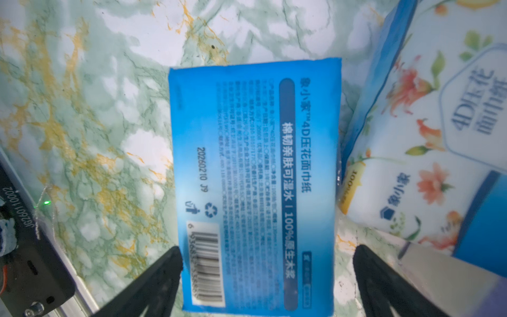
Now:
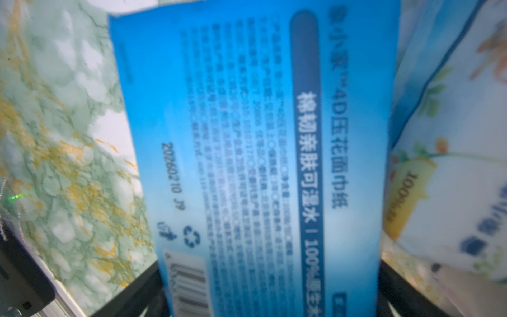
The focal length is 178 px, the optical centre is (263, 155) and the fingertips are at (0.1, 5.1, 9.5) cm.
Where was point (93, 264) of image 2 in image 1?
[113, 260]
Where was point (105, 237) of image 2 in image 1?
[126, 235]
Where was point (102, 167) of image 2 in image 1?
[129, 175]
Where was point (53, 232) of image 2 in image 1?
[81, 232]
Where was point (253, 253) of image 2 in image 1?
[252, 220]
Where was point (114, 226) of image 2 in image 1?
[135, 225]
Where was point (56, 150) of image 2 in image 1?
[92, 161]
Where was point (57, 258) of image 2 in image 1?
[81, 256]
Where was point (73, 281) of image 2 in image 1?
[92, 277]
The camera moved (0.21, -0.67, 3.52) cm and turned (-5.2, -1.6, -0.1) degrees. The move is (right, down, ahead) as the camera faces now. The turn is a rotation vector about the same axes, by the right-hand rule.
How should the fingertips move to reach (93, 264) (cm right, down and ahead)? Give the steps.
In image 1: (113, 260)
Lens distortion: small
Corrected for the turn = (113, 260) rotated by (5.2, 1.6, 0.1) degrees = (128, 237)
Disparity in x = 128 - 93 = 35 px
Pixels from centre = 128 - 263 = -135 px
Depth = (focal length * move right - pixels from centre * move ahead) / disparity = (178 * 0.21 - (-135) * 3.52) / 35 = (37.38 - (-475.2)) / 35 = 512.58 / 35 = 14.6 cm
Right of the camera: about -14.0 cm
Down from the camera: about 8.4 cm
Offset = (right, down, depth) - fingertips = (-14.0, 8.4, 14.6) - (0.1, 5.1, 9.5) = (-14.1, 3.3, 5.1) cm
Between the fingers? no
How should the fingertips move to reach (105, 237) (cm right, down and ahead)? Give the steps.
In image 1: (126, 235)
Lens distortion: small
Corrected for the turn = (126, 235) rotated by (5.2, 1.6, 0.1) degrees = (138, 215)
Disparity in x = 138 - 105 = 33 px
Pixels from centre = 138 - 263 = -125 px
Depth = (focal length * move right - pixels from centre * move ahead) / disparity = (178 * 0.21 - (-125) * 3.52) / 33 = (37.38 - (-440)) / 33 = 477.38 / 33 = 14.5 cm
Right of the camera: about -13.0 cm
Down from the camera: about 6.3 cm
Offset = (right, down, depth) - fingertips = (-13.0, 6.3, 14.5) - (0.1, 5.1, 9.5) = (-13.1, 1.2, 5.0) cm
Between the fingers? no
